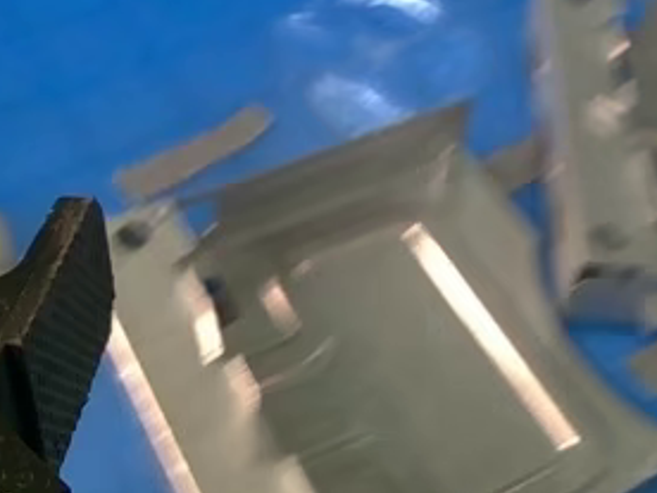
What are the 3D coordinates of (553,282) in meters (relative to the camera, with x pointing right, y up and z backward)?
(0.057, -0.009, -0.264)

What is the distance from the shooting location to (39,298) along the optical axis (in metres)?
0.128

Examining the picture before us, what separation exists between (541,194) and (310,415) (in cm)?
9.3

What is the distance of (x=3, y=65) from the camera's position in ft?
1.079

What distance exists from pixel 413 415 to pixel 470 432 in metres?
0.014

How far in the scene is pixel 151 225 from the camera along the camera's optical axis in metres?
0.257

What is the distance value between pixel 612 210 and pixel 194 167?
118 millimetres

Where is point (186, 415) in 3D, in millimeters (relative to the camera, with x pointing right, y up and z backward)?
(-30, -36, -227)

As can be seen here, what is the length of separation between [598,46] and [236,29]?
119 mm

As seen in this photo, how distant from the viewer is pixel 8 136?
30.8 cm

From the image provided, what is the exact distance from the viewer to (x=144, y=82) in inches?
12.72

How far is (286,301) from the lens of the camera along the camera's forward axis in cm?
26.3

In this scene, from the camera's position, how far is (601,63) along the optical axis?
292 millimetres

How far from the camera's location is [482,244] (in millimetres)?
271

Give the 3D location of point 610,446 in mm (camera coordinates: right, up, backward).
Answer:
(64, -45, -236)

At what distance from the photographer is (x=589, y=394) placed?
24.3 centimetres
